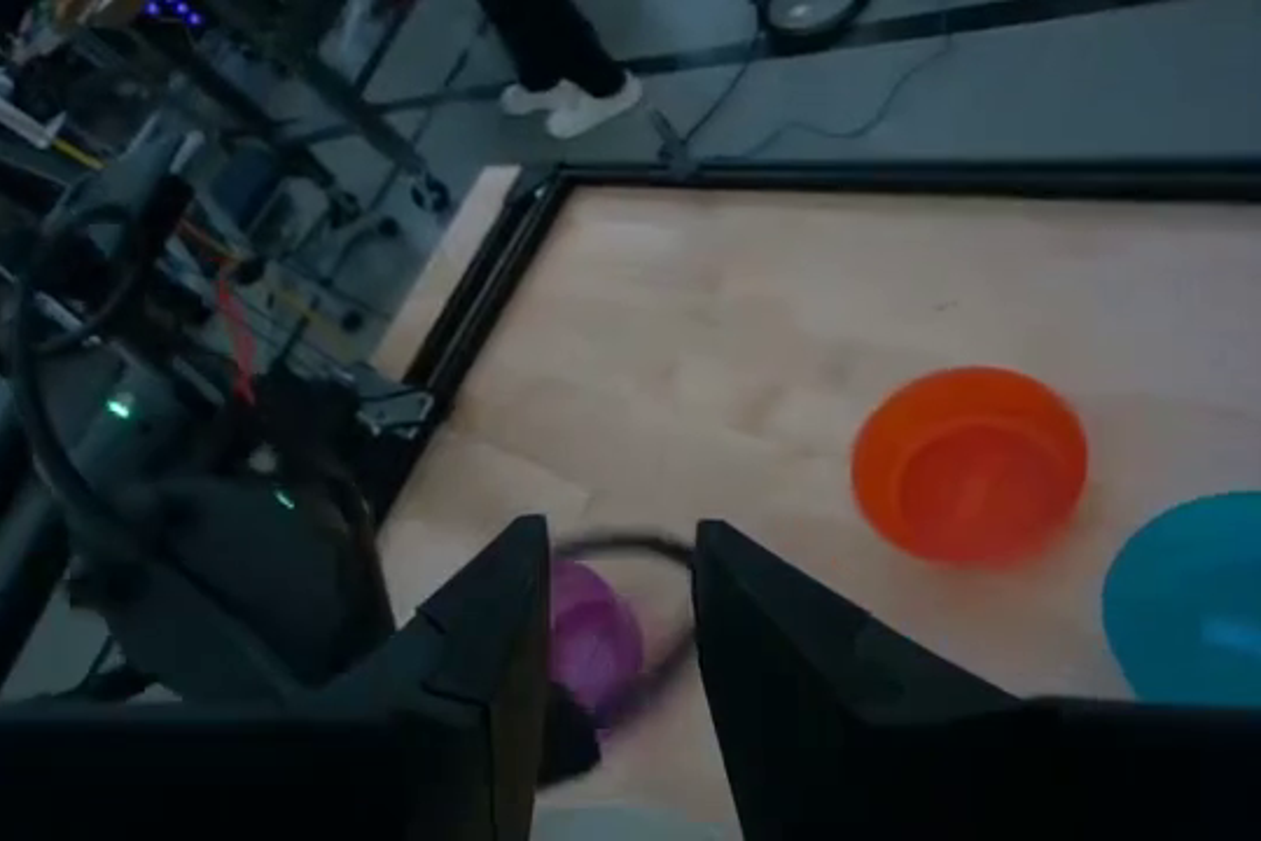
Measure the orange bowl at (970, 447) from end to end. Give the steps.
Physical size ≈ 11.5 cm
Endpoints: (970, 367), (970, 564)
Size in the image = 564 - 367 = 197 px
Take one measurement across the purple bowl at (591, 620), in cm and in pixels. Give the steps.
Physical size ≈ 9.7 cm
Endpoints: (595, 573), (595, 711)
Size in the image = 711 - 573 = 138 px
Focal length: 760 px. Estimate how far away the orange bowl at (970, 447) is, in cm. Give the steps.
Depth = focal length * physical size / size in the image = 760 * 11.5 / 197 = 44.4 cm
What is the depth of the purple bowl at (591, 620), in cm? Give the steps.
Depth = focal length * physical size / size in the image = 760 * 9.7 / 138 = 53.4 cm
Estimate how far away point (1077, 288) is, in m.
0.468
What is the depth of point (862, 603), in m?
0.461
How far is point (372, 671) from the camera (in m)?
0.065
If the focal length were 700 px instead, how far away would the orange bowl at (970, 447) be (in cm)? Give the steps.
Depth = focal length * physical size / size in the image = 700 * 11.5 / 197 = 40.9 cm
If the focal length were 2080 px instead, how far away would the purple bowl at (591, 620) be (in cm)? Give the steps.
Depth = focal length * physical size / size in the image = 2080 * 9.7 / 138 = 146.2 cm
